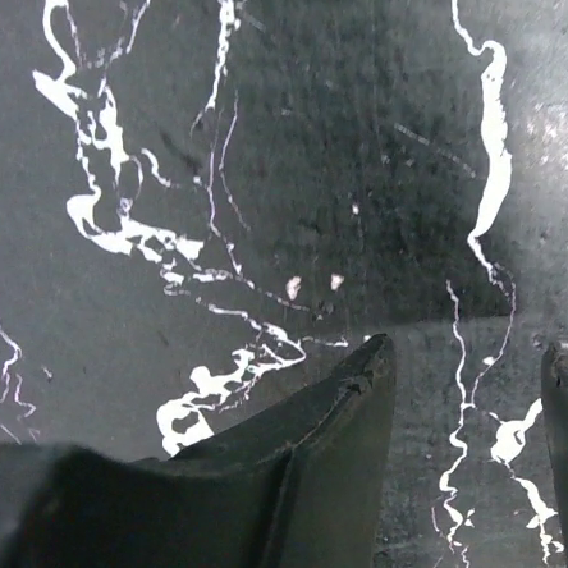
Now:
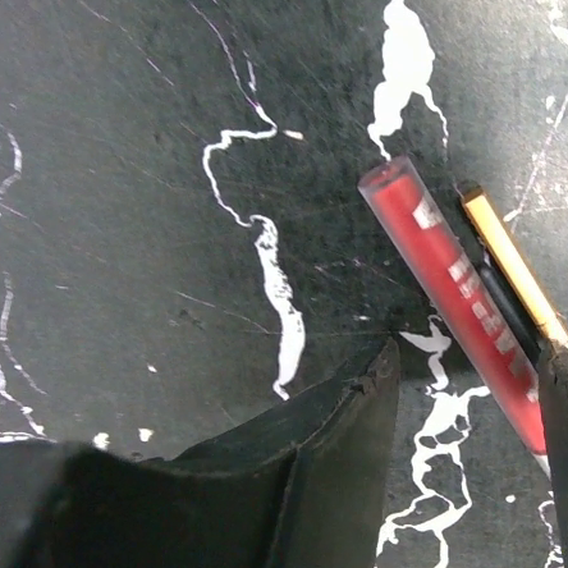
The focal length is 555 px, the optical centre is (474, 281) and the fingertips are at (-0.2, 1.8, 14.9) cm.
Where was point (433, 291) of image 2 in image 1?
out of view
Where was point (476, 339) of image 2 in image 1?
out of view
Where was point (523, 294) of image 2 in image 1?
out of view
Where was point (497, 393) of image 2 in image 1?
out of view
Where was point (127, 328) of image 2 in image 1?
[340, 162]
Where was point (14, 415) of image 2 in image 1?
[218, 251]
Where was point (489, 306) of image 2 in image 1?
out of view
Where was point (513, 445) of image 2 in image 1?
out of view
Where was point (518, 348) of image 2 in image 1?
out of view
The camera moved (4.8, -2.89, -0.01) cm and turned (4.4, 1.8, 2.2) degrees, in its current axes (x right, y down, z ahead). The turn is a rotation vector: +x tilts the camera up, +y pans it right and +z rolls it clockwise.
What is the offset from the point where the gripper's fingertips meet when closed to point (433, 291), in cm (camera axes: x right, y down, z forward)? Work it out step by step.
Same point in image 1: out of view, so can't triangulate
Depth by eye ≈ 13.2 cm
Right of the camera = (x − centre x) × depth ÷ focal length = (433 − 474) × 13.2 ÷ 555 = -1.0 cm
Down from the camera = (y − centre y) × depth ÷ focal length = (291 − 281) × 13.2 ÷ 555 = 0.2 cm
Offset = (right, down, depth) − fingertips = (-1.0, 0.2, 13.2) − (-0.2, 1.8, 14.9) = (-0.8, -1.6, -1.7) cm
Between the fingers? no
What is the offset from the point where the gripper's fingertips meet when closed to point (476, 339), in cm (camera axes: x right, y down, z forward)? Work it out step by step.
Same point in image 1: out of view, so can't triangulate
Depth by eye ≈ 13.9 cm
Right of the camera = (x − centre x) × depth ÷ focal length = (476 − 474) × 13.9 ÷ 555 = 0.1 cm
Down from the camera = (y − centre y) × depth ÷ focal length = (339 − 281) × 13.9 ÷ 555 = 1.5 cm
Offset = (right, down, depth) − fingertips = (0.1, 1.5, 13.9) − (-0.2, 1.8, 14.9) = (0.3, -0.3, -1.0) cm
Between the fingers? maybe
